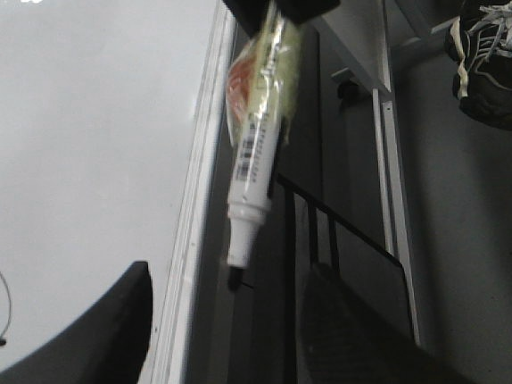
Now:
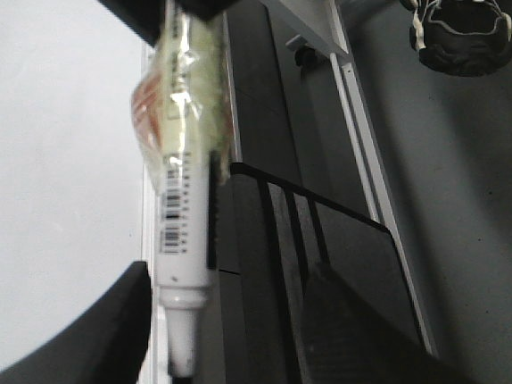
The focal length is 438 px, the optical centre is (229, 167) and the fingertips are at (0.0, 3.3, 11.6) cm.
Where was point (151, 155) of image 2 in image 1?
[237, 114]
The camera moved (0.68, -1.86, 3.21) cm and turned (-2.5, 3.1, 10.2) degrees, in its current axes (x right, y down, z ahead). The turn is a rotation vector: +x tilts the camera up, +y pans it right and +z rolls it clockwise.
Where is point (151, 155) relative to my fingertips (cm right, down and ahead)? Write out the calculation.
In image 1: (237, 114)
Lens distortion: small
With the camera's turn undone = (237, 114) rotated by (2.5, -3.1, -10.2) degrees = (202, 96)
Disparity in y = 96 - 155 = -59 px
Pixels from centre = 96 - 167 = -71 px
Depth = (focal length × move down - pixels from centre × move ahead) / disparity = (438 × (-1.86) - (-71) × 3.21) / (-59) = (-814.68 - (-227.91)) / (-59) = -586.77 / (-59) = 9.9 cm
Right of the camera = (x - centre x) × depth / focal length = (151 - 229) × 9.9 / 438 = -1.8 cm
Down from the camera = (y - centre y) × depth / focal length = (155 - 167) × 9.9 / 438 = -0.3 cm
Offset = (right, down, depth) - fingertips = (-1.8, -0.3, 9.9) - (0.0, 3.3, 11.6) = (-1.8, -3.6, -1.7) cm
Between the fingers? no
